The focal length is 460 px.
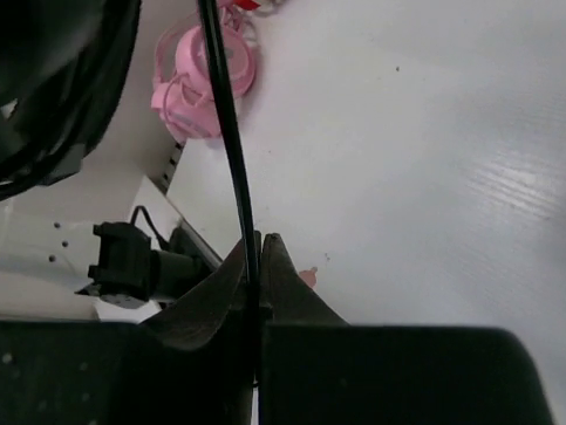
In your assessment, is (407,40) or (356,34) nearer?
(407,40)

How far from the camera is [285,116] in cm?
53.3

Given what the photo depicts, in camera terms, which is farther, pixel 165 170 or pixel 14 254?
pixel 165 170

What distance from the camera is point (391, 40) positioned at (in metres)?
0.425

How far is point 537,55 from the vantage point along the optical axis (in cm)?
31.2

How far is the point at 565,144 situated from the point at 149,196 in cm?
64.1

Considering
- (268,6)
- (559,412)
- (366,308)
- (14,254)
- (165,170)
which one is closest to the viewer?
(559,412)

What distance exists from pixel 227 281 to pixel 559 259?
0.825 feet

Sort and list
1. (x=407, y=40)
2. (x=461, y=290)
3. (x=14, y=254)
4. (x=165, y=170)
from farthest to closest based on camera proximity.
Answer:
(x=165, y=170)
(x=14, y=254)
(x=407, y=40)
(x=461, y=290)

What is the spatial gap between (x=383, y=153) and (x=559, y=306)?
18.5cm

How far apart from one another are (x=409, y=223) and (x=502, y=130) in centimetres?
9.7

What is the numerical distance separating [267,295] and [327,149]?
0.382 m

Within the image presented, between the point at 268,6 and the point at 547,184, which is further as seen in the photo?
the point at 268,6

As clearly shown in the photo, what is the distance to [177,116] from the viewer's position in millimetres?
581

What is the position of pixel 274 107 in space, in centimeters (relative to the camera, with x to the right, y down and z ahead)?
(-1.0, -12.9, 55.5)

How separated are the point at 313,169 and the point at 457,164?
0.537 ft

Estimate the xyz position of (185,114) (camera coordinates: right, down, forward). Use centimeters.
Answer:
(-12.3, -12.4, 57.3)

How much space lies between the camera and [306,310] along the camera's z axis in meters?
0.085

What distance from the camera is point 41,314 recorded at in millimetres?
776

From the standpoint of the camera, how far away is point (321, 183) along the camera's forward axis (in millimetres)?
459

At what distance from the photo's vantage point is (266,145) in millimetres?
551

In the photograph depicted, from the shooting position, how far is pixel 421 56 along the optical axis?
1.287 ft

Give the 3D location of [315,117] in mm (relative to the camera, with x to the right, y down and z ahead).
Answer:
(35, -102, 490)
